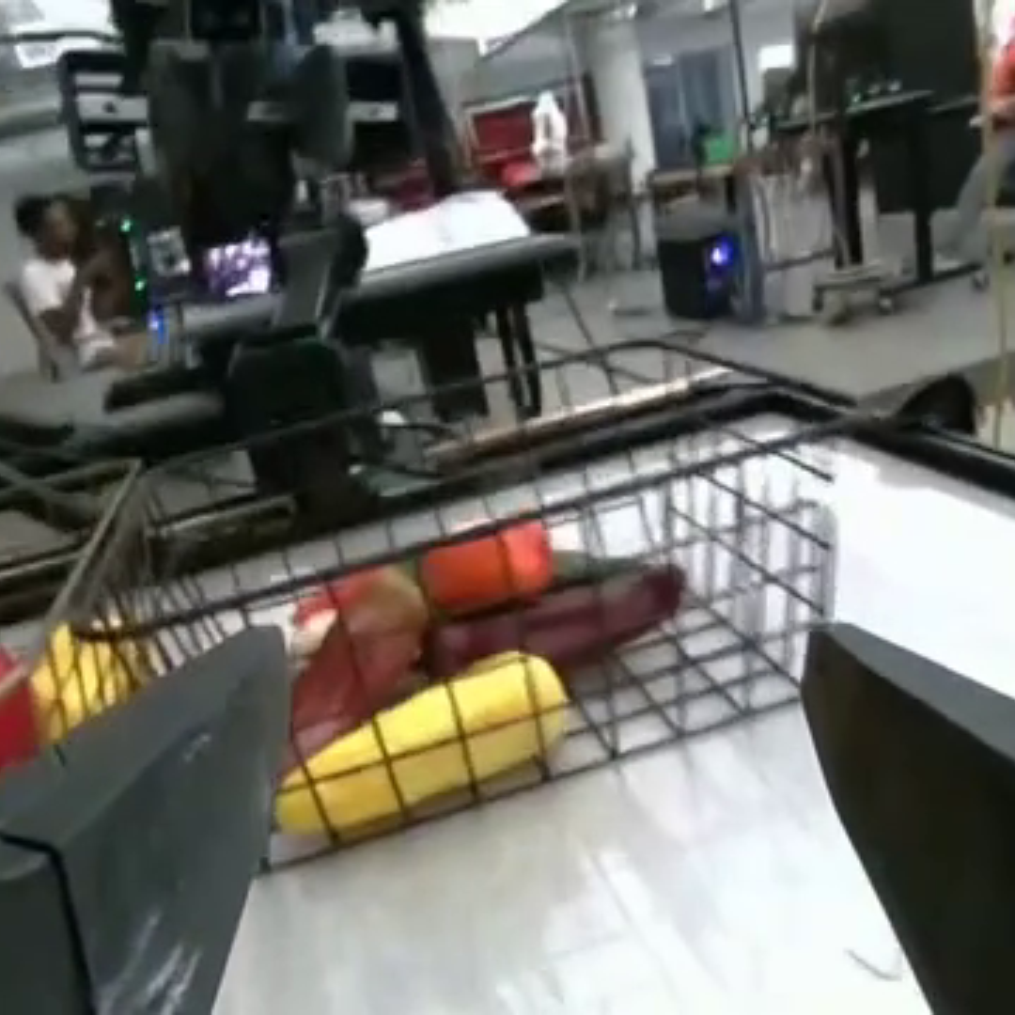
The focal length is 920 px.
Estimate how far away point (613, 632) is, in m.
0.44
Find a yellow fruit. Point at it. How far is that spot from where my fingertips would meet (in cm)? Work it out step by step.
Where the fingertips would meet: at (552, 671), depth ≈ 10.9 cm
Yellow fruit: at (503, 692), depth ≈ 38.2 cm
Ahead = object depth - fingertip depth = 38.2 - 10.9 = 27.3 cm
Right of the fingertips ≈ 0.6 cm
Down from the fingertips ≈ 5.5 cm
Straight-line distance = sqrt(ahead^2 + right^2 + down^2) = sqrt(27.3^2 + 0.6^2 + 5.5^2) = 27.9 cm
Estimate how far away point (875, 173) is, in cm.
462.9
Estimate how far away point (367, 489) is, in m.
0.73
